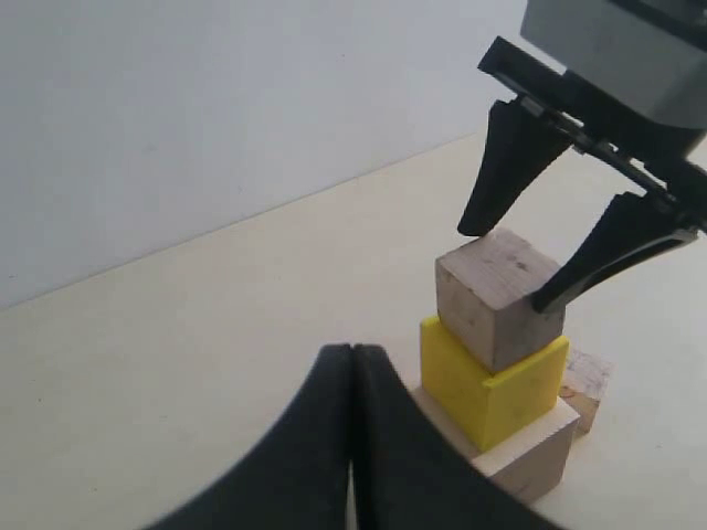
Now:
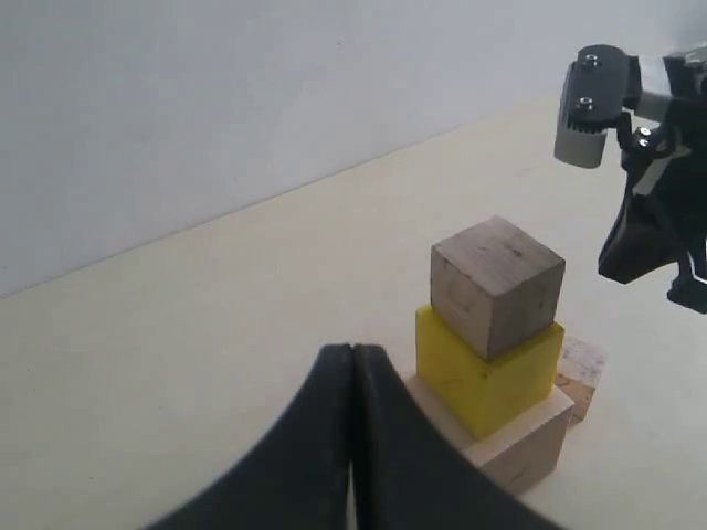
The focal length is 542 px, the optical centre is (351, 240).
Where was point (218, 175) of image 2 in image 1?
[224, 187]
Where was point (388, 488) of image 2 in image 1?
on the gripper
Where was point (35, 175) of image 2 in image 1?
[45, 187]
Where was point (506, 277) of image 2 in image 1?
[510, 290]
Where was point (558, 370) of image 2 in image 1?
[563, 382]
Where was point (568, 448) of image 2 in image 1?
[573, 461]
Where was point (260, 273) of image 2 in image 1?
[265, 284]
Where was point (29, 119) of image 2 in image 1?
[39, 133]
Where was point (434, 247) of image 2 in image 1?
[438, 261]
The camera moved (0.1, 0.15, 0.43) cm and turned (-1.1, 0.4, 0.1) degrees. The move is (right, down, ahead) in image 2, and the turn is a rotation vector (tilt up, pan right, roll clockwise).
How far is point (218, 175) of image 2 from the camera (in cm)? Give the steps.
Match in image 1: (224, 187)
Lens distortion: small
With the camera's turn undone = (224, 187) rotated by (1.1, -0.4, -0.1) degrees = (220, 177)
Parallax in x = 220 - 218 = 2 px, too small to triangulate
Depth ≈ 65.2 cm
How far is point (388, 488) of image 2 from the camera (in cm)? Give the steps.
Match in image 1: it moves with the camera, so can't triangulate
Depth ≈ 6.6 cm
